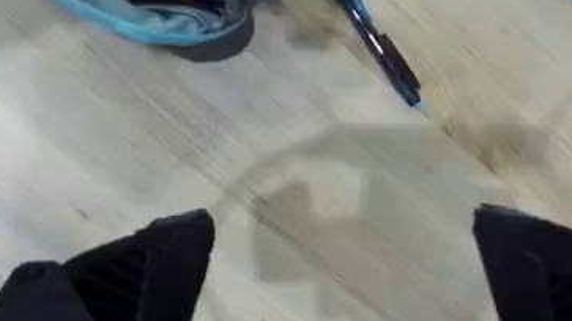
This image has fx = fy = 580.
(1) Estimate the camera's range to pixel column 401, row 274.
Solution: Roughly 422 mm
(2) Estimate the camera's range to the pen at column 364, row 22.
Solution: Roughly 407 mm
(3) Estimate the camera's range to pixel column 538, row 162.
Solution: Roughly 413 mm
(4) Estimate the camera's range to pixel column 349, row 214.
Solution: Roughly 421 mm
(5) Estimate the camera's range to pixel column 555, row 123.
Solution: Roughly 411 mm
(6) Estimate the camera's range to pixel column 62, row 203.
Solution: Roughly 429 mm
